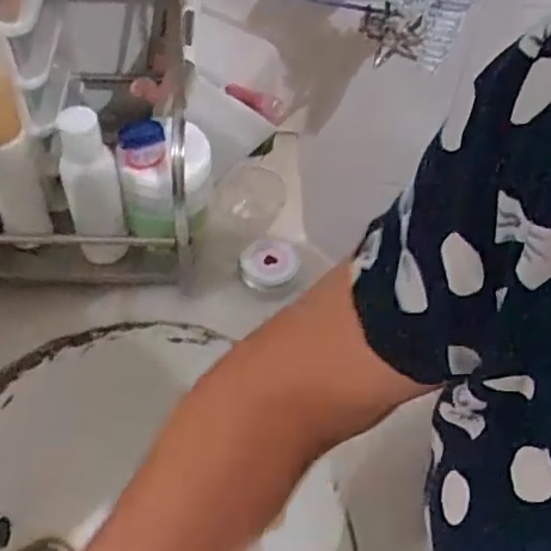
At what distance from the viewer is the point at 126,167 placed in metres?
0.546

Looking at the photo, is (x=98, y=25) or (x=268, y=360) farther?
(x=98, y=25)

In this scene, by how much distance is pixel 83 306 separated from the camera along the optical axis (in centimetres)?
62.4

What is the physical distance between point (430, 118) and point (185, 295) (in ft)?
0.909

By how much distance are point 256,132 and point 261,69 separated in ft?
0.369

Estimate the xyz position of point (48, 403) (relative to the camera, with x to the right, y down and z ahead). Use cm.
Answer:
(-21.0, 11.8, 64.1)

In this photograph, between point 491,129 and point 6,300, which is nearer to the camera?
point 491,129

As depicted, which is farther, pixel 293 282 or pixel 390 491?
pixel 293 282

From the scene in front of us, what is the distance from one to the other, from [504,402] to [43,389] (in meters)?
0.471

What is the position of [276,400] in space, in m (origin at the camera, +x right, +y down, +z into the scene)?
(0.001, 0.066, 0.368)

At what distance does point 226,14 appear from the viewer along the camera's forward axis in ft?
2.096

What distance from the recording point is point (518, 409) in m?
0.276

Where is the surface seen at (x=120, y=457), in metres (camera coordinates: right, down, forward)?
(-0.153, 0.178, 0.683)

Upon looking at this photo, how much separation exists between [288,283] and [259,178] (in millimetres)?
110

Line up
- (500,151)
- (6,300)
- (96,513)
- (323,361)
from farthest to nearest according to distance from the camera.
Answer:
(96,513)
(6,300)
(323,361)
(500,151)

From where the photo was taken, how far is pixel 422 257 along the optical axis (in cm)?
27.2

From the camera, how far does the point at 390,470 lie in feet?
1.809

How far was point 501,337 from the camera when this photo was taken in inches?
10.34

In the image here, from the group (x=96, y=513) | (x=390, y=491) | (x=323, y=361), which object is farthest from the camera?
(x=96, y=513)

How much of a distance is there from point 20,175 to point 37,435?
241 mm

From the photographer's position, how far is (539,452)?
26.8cm

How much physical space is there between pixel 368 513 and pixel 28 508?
0.326m

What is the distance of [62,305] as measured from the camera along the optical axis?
0.619 meters
